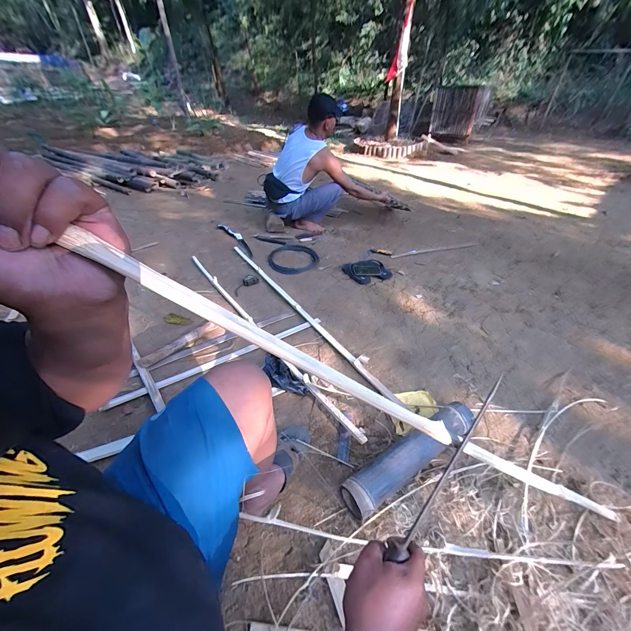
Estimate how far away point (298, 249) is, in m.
1.873
